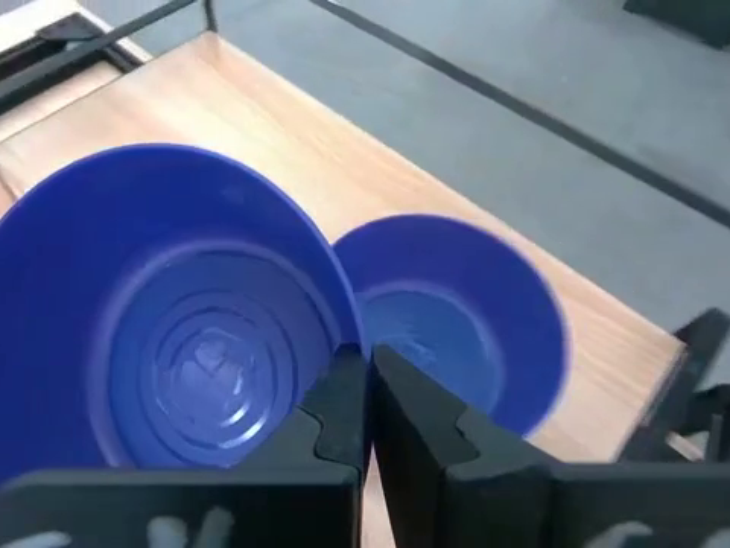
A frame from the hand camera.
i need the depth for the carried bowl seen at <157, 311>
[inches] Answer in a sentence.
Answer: The camera is separated from the carried bowl seen at <157, 311> by 6.0 in.
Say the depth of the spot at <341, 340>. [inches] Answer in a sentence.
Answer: Measured from the camera, the spot at <341, 340> is 5.4 in away.
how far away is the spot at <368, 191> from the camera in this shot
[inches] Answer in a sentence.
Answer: The camera depth at the spot at <368, 191> is 12.7 in.
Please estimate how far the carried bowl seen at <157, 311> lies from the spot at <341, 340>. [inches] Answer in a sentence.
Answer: As the crow flies, the carried bowl seen at <157, 311> to the spot at <341, 340> is 2.4 in.
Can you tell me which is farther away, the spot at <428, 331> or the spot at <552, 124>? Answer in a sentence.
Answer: Of the spot at <428, 331> and the spot at <552, 124>, the more remote from the camera is the spot at <552, 124>.
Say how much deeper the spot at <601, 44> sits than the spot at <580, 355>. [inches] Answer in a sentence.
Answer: The front-to-back separation from the spot at <580, 355> back to the spot at <601, 44> is 78.7 in.
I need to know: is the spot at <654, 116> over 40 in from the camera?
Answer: Yes
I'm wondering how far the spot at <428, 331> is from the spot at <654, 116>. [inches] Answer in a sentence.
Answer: The spot at <428, 331> lies at a distance from the spot at <654, 116> of about 85.0 in.
